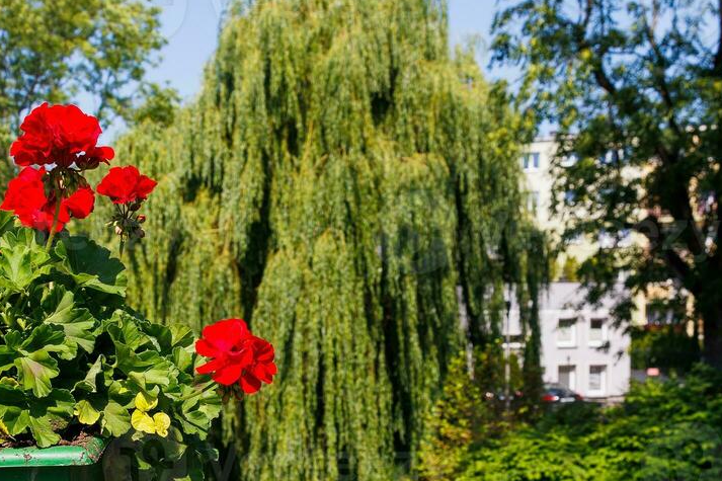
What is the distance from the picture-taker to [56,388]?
113 cm

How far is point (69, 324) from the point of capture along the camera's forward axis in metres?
1.18

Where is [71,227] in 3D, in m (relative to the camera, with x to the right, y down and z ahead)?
(-3.39, -0.16, 10.69)

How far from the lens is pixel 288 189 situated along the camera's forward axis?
10149 millimetres

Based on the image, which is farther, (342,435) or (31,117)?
(342,435)

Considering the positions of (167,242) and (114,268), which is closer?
(114,268)

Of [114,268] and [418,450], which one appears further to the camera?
[418,450]

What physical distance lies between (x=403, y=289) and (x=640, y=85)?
3049 millimetres

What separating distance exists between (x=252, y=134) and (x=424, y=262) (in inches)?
90.5

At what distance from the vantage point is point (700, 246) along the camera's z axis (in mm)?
9908

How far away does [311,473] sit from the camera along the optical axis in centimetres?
1015

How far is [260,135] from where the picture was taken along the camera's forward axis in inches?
398

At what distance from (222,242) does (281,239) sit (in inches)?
27.6

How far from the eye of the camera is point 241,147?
10199mm

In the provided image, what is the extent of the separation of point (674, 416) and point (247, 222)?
4.52 metres

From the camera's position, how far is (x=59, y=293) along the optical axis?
3.96ft

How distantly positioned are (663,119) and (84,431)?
8938mm

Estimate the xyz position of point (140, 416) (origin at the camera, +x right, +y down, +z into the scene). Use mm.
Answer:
(-282, 226, 1174)

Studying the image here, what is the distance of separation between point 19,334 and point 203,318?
356 inches

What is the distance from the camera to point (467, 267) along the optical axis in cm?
1087

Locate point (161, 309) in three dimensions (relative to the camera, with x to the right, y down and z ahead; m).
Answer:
(-2.29, 0.79, 10.56)
